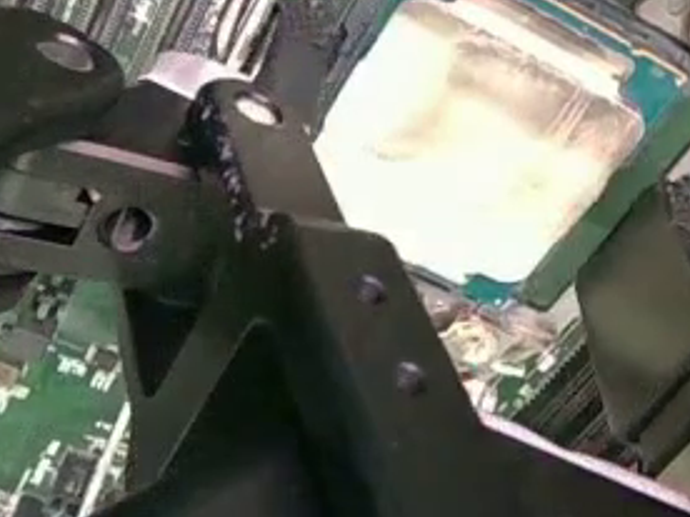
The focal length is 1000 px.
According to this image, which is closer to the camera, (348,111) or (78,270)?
(78,270)

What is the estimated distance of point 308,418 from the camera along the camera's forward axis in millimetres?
78

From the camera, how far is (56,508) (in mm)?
225

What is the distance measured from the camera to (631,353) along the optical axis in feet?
0.422

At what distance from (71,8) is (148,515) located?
0.099 meters

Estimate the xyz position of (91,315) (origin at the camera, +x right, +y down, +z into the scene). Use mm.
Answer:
(-47, 10, 188)

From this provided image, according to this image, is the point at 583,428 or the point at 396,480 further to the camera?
the point at 583,428

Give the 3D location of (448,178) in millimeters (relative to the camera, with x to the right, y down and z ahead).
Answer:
(16, -12, 153)

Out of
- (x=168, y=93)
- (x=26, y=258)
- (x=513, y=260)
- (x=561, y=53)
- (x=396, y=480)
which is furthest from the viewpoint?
(x=513, y=260)

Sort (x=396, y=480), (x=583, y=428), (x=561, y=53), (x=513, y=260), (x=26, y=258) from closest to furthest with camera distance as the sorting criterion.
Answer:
(x=396, y=480) → (x=26, y=258) → (x=561, y=53) → (x=513, y=260) → (x=583, y=428)

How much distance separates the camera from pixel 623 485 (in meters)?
0.090

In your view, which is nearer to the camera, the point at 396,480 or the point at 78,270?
the point at 396,480

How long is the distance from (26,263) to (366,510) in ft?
0.150

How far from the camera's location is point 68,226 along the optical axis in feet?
0.324

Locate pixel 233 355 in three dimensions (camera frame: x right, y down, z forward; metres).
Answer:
(-0.011, 0.009, 0.097)

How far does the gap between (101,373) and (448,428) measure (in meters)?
0.134

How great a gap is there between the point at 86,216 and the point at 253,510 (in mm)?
41

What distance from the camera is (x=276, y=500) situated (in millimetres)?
72

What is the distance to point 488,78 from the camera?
5.60 inches

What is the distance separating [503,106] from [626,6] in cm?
2.3

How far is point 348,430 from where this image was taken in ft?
0.240

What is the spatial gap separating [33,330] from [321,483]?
130 millimetres

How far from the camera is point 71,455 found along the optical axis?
0.214 m
